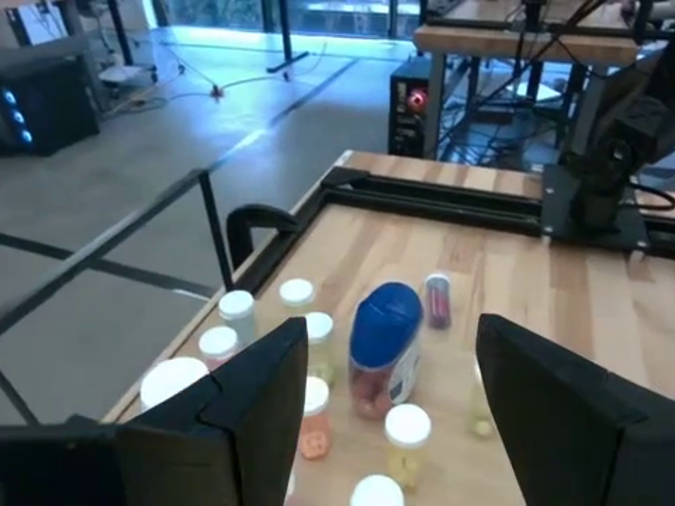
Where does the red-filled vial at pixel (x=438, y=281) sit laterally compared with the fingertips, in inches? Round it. right 3 inches
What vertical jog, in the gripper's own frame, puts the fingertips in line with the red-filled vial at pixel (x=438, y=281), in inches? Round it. down 5 inches
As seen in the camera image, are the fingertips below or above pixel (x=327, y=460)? above
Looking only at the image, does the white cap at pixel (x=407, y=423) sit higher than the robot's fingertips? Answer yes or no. no
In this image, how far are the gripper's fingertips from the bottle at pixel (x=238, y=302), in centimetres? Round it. 26 centimetres
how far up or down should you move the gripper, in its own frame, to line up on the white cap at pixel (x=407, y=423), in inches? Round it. down 5 inches
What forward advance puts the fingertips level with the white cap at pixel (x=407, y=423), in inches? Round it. 5 inches
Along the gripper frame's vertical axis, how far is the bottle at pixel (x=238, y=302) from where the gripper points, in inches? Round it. down 4 inches
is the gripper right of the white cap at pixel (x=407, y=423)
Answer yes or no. no
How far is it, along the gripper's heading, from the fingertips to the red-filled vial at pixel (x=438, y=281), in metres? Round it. 0.36 metres
